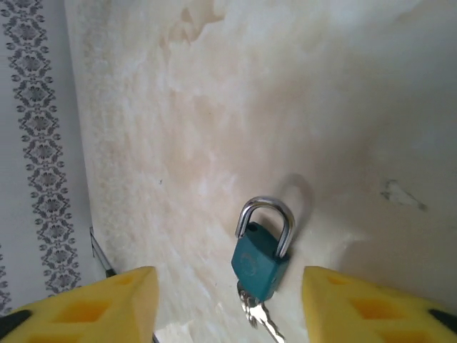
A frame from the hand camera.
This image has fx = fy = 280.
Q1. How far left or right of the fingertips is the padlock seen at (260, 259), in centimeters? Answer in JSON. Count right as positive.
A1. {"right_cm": 1.3}

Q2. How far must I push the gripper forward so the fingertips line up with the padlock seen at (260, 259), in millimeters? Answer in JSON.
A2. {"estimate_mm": 19}

